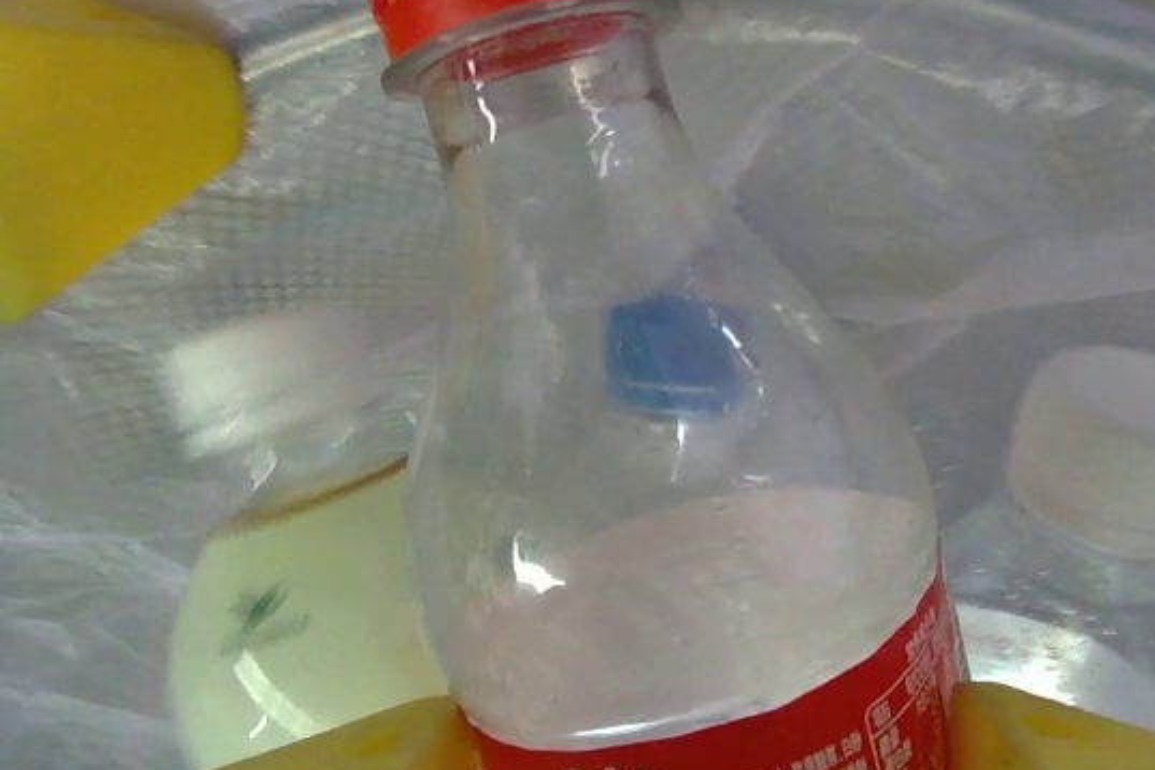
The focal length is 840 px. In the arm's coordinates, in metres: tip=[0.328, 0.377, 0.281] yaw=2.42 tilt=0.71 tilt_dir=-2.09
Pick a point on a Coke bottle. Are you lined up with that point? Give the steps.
Coke bottle: at (689, 530)
Going straight down, the gripper lands at: (710, 731)
Offset right in the picture ~ 0.003 m
Offset up in the picture ~ 0.020 m
Picture right, in the arm's axes = (cos(yaw), sin(yaw)) = (cos(2.42), sin(2.42)) = (-0.751, 0.661)
Picture up, in the arm's axes = (-sin(yaw), cos(yaw)) = (-0.661, -0.751)
Move = offset right * picture right + offset up * picture up = 0.003 * (-0.751, 0.661) + 0.020 * (-0.661, -0.751) = (-0.015, -0.013) m
New position = tip + move = (0.328, 0.377) + (-0.015, -0.013) = (0.313, 0.364) m
Distance to move = sqrt((-0.015)**2 + (-0.013)**2) = 0.01985 m
Lined up (within 0.02 m)? 0.01985 < 0.02, so yes
